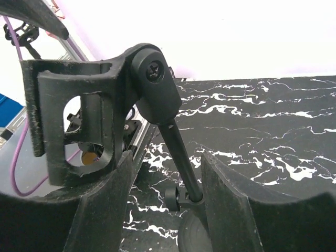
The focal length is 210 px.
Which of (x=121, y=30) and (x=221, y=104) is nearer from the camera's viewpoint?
(x=221, y=104)

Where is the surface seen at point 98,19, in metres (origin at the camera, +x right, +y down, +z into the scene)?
(-0.195, -0.307, 0.574)

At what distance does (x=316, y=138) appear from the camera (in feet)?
1.160

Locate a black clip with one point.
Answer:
(97, 71)

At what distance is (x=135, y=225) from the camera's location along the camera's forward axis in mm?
361

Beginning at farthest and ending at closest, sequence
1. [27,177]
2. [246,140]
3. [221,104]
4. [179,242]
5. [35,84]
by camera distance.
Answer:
[27,177] → [221,104] → [246,140] → [179,242] → [35,84]

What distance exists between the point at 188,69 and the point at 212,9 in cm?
18.0

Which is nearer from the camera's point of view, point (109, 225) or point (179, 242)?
point (109, 225)

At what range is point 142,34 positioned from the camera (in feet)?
1.848

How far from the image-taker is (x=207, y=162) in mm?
119

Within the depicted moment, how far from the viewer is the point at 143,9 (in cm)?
50.4

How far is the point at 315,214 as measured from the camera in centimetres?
3.8

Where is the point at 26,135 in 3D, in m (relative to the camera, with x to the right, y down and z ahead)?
(-0.455, 0.024, 0.654)

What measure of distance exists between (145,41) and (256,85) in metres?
0.324

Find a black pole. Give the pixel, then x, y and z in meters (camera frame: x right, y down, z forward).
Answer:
[181, 162], at (0.010, 0.027, 0.158)

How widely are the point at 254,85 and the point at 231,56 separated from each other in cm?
10.4

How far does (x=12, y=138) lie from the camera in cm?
67.5

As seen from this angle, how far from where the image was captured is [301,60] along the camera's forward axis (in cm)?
47.2

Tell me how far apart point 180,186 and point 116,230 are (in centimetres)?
28.8
